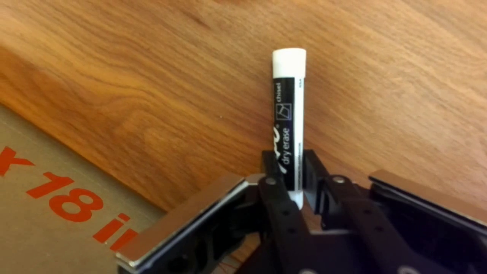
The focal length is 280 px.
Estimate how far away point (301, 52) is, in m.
0.153
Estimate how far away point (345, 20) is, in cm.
16.9
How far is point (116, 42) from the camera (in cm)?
18.1
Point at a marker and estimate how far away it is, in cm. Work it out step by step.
Pixel: (288, 57)
Edge pixels: (273, 128), (303, 128)
Size in pixels = 303 - 273 = 30 px
True size ~ 1.7 cm
Depth = focal length * true size / size in pixels = 280 * 1.7 / 30 = 15.9 cm
